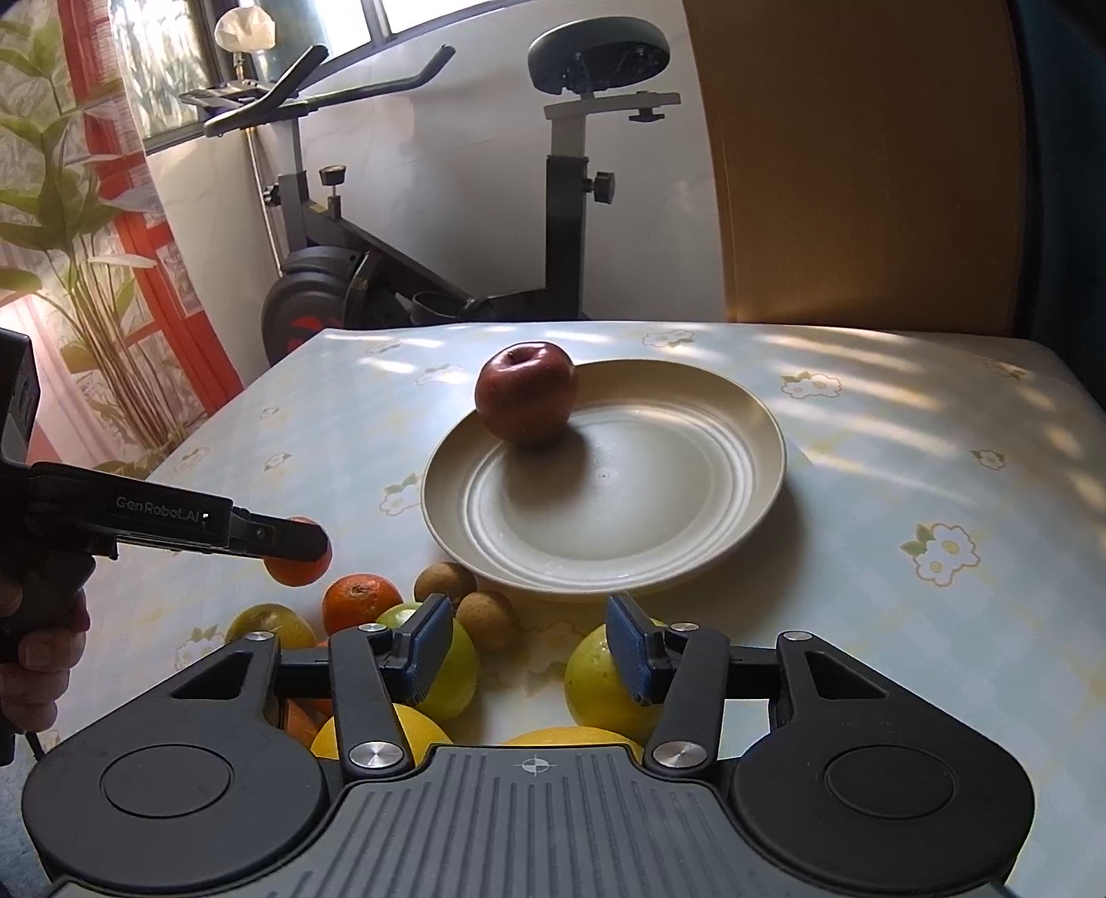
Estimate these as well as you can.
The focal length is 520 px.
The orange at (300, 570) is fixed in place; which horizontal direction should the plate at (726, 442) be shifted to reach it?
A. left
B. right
A
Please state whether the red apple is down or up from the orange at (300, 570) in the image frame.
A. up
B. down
A
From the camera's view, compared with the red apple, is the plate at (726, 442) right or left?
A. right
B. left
A
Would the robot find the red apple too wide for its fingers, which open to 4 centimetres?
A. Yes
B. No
A
